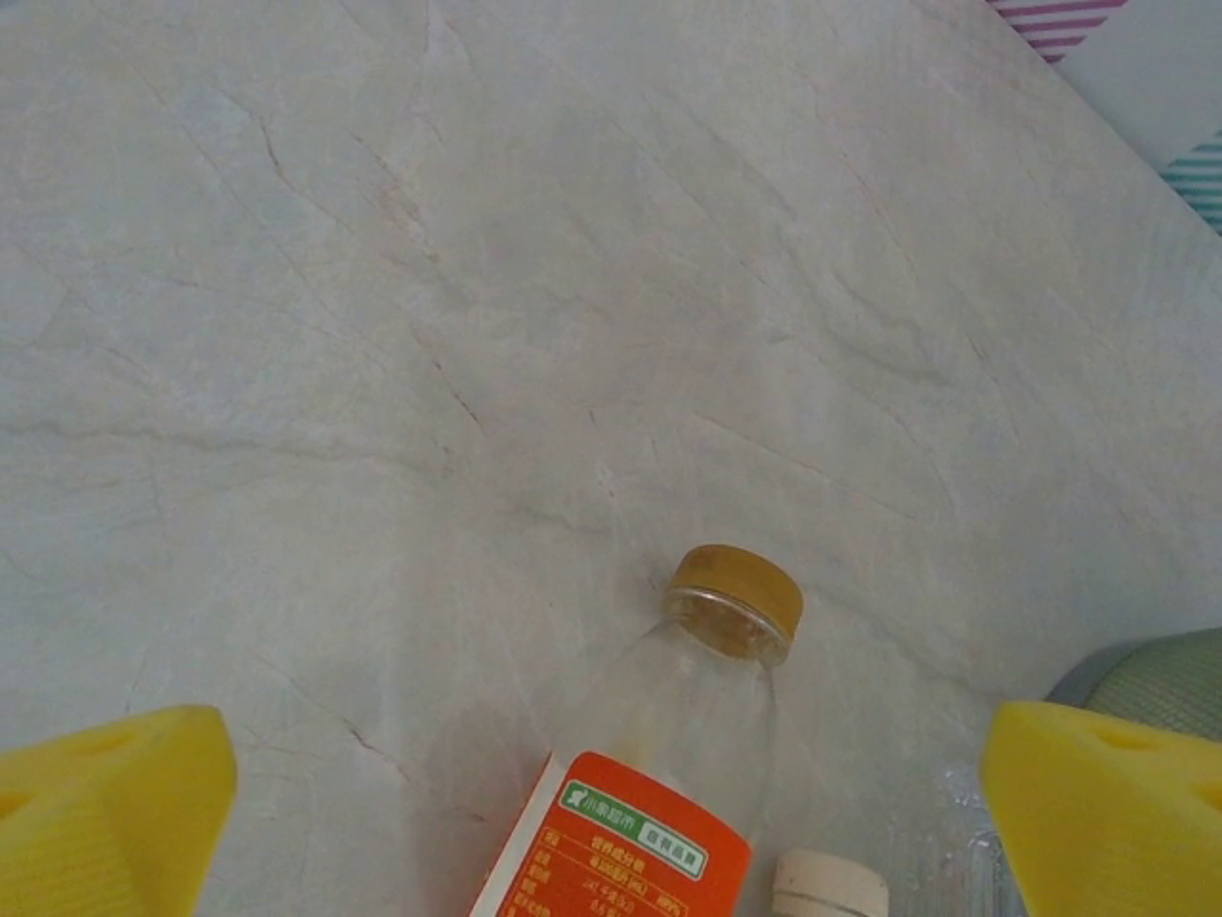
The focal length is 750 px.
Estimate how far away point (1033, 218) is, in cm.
37.5
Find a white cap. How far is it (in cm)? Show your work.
Position in the image: (816, 883)
Endpoints: (774, 883), (884, 883)
Span in pixels = 884 - 774 = 110 px
Real span ~ 3.2 cm
Distance from the camera = focal length * real span / span in pixels = 750 * 3.2 / 110 = 21.8 cm
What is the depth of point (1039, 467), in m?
0.33
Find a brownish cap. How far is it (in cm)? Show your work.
Position in the image: (728, 572)
Endpoints: (685, 558), (801, 611)
Span in pixels = sqrt((801 - 685)**2 + (611 - 558)**2) = 128 px
Real span ~ 3.8 cm
Distance from the camera = focal length * real span / span in pixels = 750 * 3.8 / 128 = 22.3 cm
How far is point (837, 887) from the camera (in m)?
0.21
